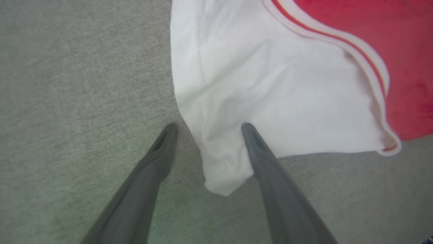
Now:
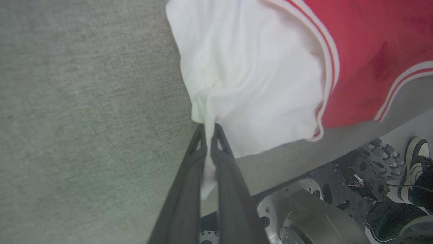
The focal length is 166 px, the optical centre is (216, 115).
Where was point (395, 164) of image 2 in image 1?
out of view
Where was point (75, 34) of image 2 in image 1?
[65, 200]
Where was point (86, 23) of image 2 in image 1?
[73, 190]
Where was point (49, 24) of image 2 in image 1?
[44, 194]
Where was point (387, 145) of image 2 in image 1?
out of view
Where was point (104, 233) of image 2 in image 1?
out of view
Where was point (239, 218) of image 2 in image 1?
on the gripper
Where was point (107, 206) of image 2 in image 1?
out of view
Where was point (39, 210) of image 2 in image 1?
out of view
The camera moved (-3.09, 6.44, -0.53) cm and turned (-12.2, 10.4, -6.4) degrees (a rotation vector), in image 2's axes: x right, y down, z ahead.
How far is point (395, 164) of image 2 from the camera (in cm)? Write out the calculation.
In image 1: out of view, so can't triangulate
Depth ≈ 37.7 cm
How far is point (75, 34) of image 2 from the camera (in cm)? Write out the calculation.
In image 1: (65, 200)
Lens distortion: too large to triangulate
Depth ≈ 8.7 cm
